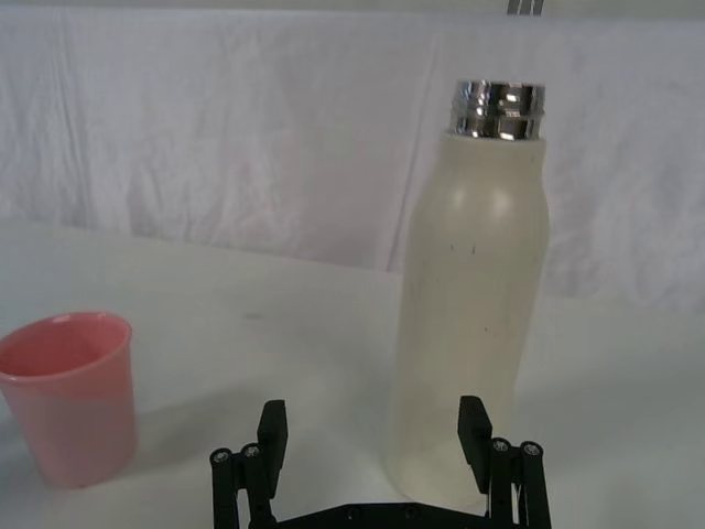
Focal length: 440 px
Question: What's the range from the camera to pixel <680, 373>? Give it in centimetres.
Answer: 39 centimetres

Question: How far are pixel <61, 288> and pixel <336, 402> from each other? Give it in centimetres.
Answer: 36 centimetres

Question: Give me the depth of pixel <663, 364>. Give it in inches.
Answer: 16 inches

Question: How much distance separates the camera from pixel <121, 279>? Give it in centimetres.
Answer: 51 centimetres

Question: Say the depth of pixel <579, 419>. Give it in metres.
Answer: 0.33 metres

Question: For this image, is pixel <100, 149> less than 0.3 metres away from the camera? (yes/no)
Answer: No

